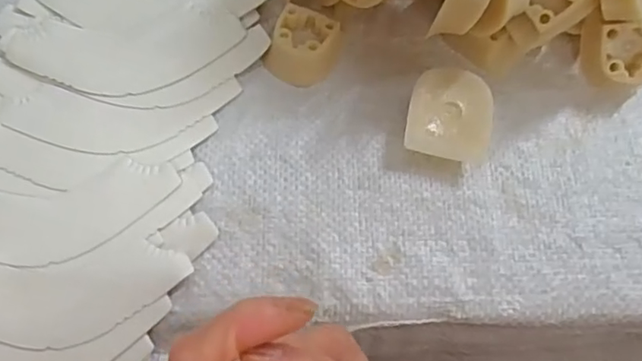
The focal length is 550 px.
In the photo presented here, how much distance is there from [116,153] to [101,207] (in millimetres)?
28

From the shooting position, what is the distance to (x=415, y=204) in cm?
27.0

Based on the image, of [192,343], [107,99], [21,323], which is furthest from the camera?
[107,99]

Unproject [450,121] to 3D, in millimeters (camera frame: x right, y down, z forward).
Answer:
(61, -29, 270)

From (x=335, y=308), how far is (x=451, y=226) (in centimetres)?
6.8

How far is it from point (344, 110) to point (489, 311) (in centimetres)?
11.8

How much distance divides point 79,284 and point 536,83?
249 mm

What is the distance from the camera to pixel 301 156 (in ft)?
0.90

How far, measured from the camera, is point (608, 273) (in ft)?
0.87

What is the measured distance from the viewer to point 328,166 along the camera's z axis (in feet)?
0.89

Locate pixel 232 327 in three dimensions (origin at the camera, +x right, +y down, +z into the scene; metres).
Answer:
(-0.026, 0.042, 0.156)

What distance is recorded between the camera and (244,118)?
27.8 centimetres

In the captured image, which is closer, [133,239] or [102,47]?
[133,239]

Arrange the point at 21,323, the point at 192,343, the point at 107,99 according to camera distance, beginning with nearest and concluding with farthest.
1. the point at 192,343
2. the point at 21,323
3. the point at 107,99

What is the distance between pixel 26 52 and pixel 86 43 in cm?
3.1

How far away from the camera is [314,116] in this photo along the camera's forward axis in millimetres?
282

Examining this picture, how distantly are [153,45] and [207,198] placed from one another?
87mm

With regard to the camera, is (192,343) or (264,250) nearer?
(192,343)

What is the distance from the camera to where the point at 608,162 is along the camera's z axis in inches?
11.30

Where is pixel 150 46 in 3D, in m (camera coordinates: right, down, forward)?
(-0.089, -0.069, 0.278)

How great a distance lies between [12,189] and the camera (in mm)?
247

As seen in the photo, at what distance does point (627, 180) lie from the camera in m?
0.28
